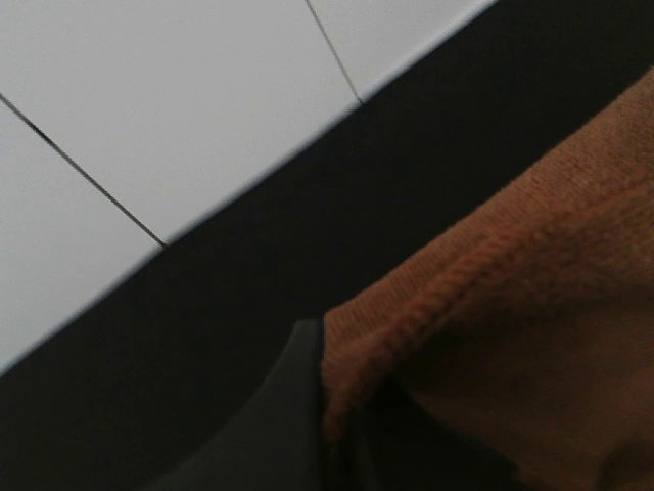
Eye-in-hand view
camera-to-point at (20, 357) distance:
28.2in.
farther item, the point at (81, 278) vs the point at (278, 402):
The point at (81, 278).
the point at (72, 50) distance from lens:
22.4in.
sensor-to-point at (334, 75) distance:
29.2in.
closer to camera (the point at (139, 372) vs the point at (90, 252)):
The point at (139, 372).
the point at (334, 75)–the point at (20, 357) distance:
23.6in.
